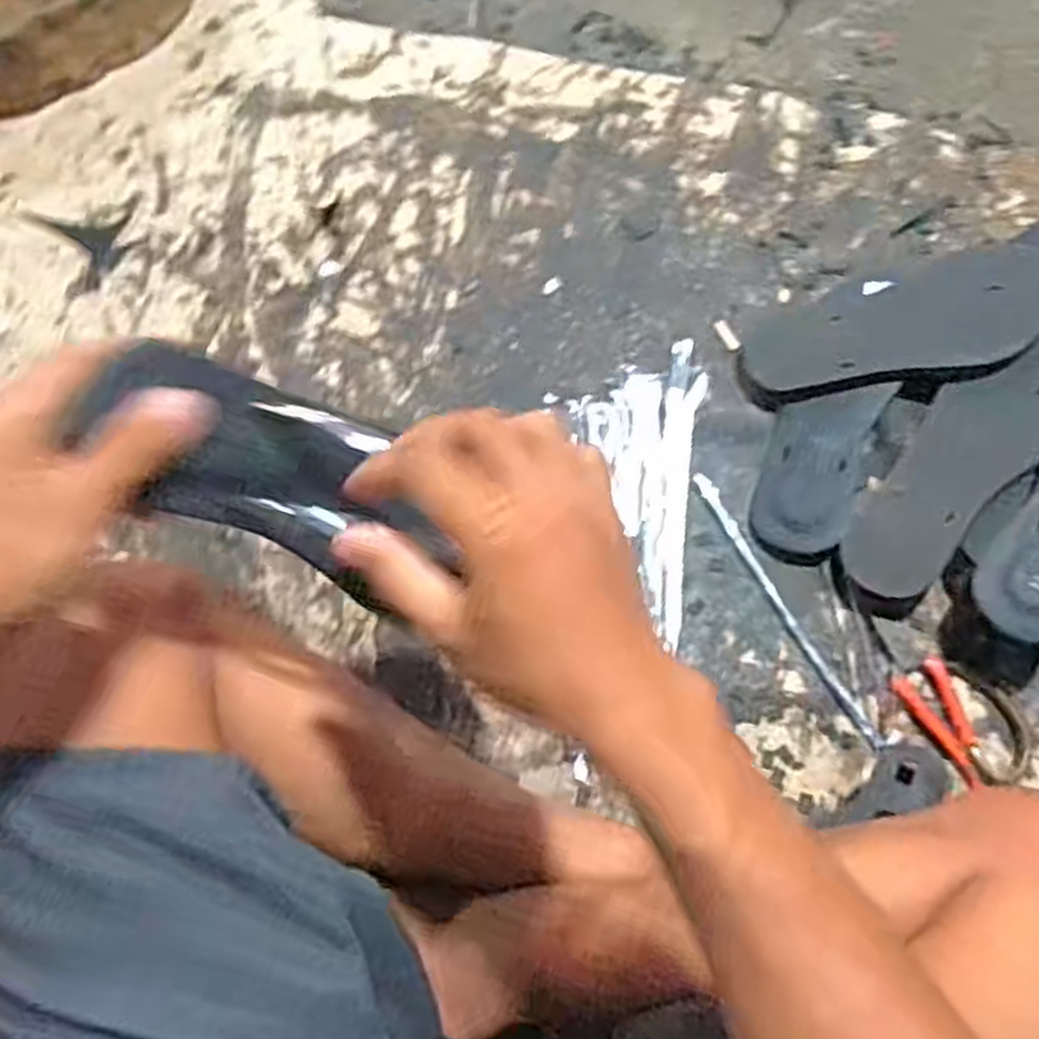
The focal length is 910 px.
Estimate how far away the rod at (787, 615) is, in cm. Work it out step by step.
Opposite edges: (693, 476), (880, 751)
Real size ≈ 24.8 cm
Size in pixels = √((880 − 693)² + (751 − 476)²) = 333 px
Distance = focal length × real size / size in pixels = 910 × 24.8 / 333 = 67.8 cm
